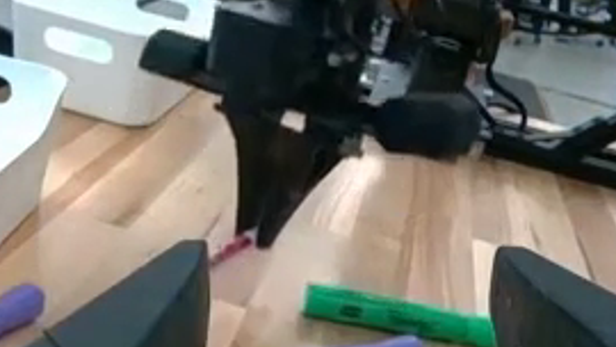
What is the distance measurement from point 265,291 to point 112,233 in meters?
0.102

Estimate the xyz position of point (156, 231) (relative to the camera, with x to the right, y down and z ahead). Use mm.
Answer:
(-96, 37, 468)

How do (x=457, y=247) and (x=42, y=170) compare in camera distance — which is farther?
(x=457, y=247)

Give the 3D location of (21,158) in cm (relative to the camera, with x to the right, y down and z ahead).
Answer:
(-15.5, -0.8, 39.6)

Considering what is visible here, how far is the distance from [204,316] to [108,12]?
709 millimetres

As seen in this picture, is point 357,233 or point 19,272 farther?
point 357,233

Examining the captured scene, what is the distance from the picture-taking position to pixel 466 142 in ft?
1.251

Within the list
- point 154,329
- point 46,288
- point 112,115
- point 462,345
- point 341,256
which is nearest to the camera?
point 154,329

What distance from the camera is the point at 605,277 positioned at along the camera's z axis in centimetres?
55.2

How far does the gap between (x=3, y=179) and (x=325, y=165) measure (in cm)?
17.2

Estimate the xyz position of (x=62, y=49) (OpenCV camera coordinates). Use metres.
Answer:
(-0.200, -0.102, 0.596)

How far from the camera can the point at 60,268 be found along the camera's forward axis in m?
0.409

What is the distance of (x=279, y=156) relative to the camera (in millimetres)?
401

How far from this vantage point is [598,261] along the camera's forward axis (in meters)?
0.575

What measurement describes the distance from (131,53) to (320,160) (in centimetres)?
23.8

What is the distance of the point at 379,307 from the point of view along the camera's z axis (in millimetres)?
422

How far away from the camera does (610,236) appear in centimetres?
62.3

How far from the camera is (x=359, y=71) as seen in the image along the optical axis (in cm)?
38.8

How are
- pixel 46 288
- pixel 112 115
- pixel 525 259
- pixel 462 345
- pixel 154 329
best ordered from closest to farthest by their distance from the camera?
pixel 154 329
pixel 525 259
pixel 46 288
pixel 462 345
pixel 112 115

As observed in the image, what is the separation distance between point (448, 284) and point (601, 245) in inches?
7.29

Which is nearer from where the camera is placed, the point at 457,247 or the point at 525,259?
the point at 525,259

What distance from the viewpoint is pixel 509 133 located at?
0.750 m

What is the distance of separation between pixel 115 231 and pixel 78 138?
14.0cm
